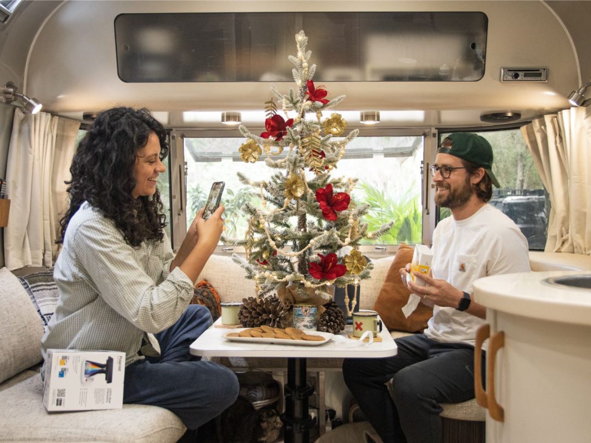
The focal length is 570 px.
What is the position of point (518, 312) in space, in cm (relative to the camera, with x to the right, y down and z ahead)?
(42, 17, 108)

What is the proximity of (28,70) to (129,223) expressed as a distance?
75.3 inches

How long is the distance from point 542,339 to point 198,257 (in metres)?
1.22

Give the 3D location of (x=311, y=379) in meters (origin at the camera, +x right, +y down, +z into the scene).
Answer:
(0.09, 0.94, 3.39)

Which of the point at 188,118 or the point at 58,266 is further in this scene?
the point at 188,118

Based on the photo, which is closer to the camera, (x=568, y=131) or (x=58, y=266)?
(x=58, y=266)

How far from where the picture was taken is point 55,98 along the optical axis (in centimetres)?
335

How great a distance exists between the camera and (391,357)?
8.38ft

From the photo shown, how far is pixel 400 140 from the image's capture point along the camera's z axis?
3.86 m

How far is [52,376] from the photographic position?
1804mm

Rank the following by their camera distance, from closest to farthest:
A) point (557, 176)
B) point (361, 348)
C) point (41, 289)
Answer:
point (361, 348) < point (41, 289) < point (557, 176)

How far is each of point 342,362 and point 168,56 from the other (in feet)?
6.67

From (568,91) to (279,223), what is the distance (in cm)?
210

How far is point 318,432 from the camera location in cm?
306

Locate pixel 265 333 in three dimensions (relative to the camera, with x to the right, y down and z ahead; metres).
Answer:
(-0.10, 0.39, 2.00)

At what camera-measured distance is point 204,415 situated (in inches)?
79.5

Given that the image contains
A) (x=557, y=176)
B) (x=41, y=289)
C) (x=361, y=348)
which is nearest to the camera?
(x=361, y=348)

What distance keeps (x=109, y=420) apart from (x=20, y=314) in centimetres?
91

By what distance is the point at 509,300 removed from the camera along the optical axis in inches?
43.3

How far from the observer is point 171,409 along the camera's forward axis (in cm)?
197

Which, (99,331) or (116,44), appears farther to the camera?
(116,44)

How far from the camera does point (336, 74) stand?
338 centimetres

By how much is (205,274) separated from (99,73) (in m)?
1.36
